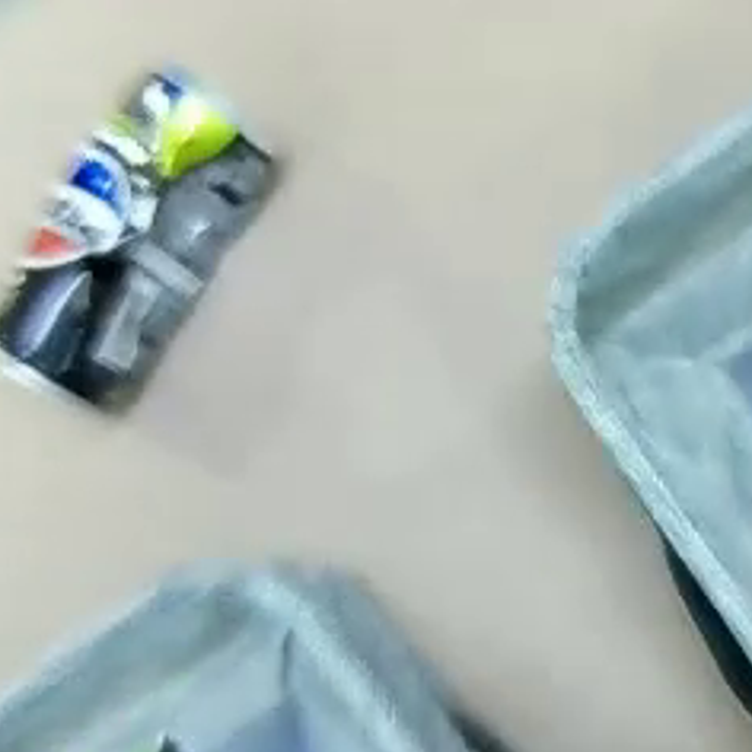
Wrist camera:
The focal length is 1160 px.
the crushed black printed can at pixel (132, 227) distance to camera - 14 in
